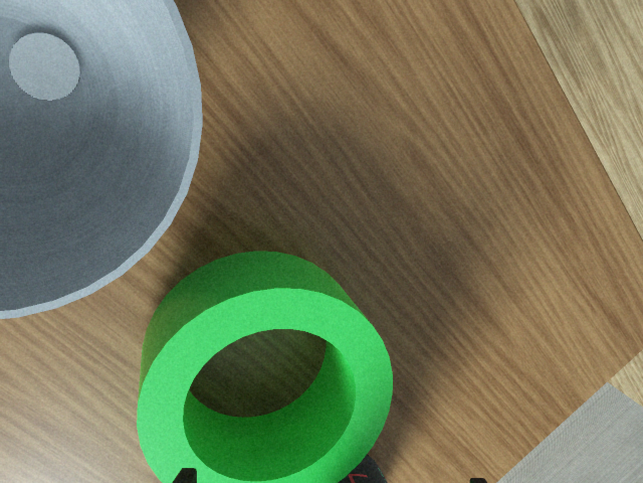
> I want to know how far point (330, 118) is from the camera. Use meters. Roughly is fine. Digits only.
0.25
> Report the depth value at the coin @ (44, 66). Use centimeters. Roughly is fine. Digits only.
20
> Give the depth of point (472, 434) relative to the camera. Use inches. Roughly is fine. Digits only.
13
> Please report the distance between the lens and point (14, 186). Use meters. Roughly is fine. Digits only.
0.21
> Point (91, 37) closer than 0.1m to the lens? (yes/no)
no
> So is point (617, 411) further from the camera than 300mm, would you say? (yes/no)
yes
